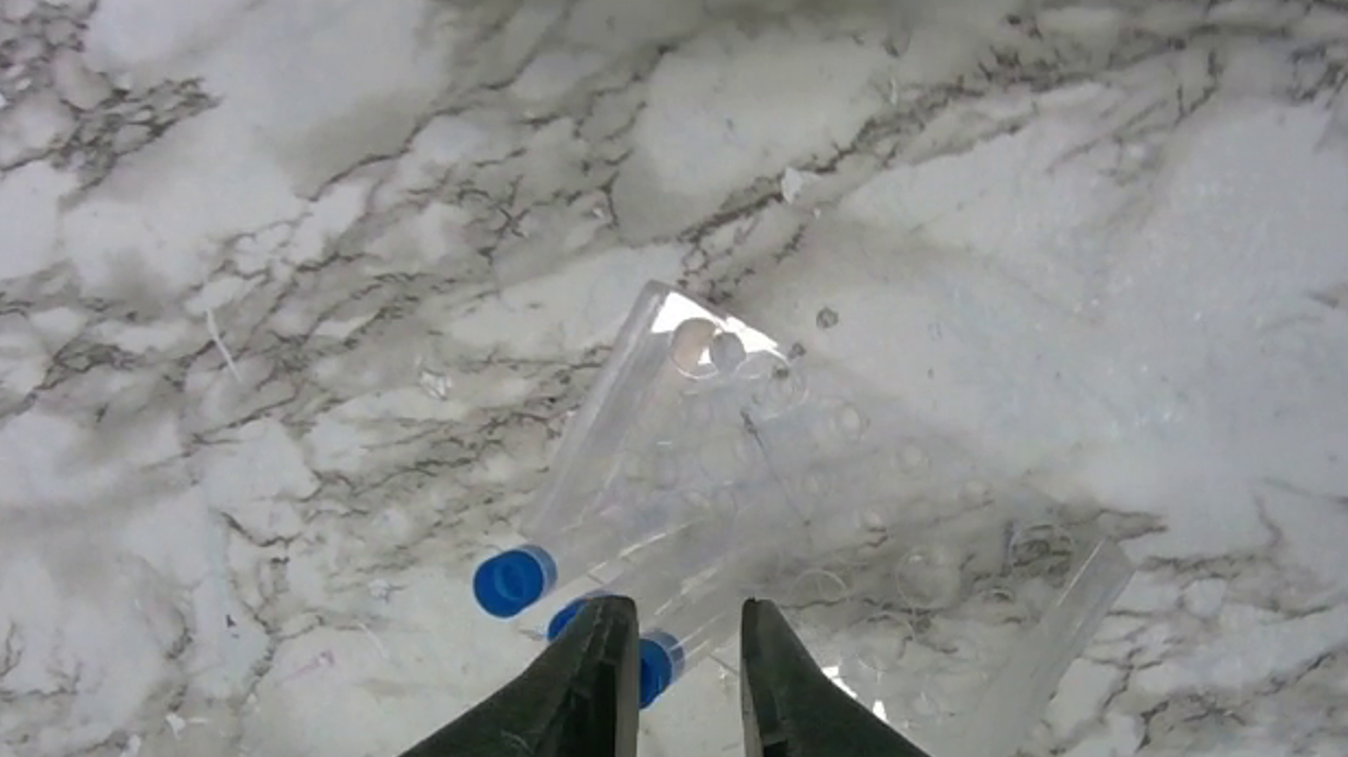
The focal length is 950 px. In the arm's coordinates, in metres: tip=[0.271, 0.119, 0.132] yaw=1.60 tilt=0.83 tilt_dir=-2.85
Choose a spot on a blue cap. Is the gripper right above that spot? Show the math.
Blue cap: pixel (513, 578)
Where the gripper would land: (822, 534)
Offset right in the picture ≈ -0.049 m
Offset up in the picture ≈ -0.001 m
Picture right, in the arm's axes = (cos(yaw), sin(yaw)) = (cos(1.60), sin(1.60)) = (-0.029, 1.000)
Picture up, in the arm's axes = (-sin(yaw), cos(yaw)) = (-1.000, -0.029)
Move = offset right * picture right + offset up * picture up = -0.049 * (-0.029, 1.000) + (-0.001) * (-1.000, -0.029) = (0.002, -0.049) m
New position = tip + move = (0.271, 0.119) + (0.002, -0.049) = (0.273, 0.070) m
Length of the move = sqrt(0.002^2 + (-0.049)^2) = 0.049 m
Lined up (within 0.02 m)? 0.049 >= 0.02, so no
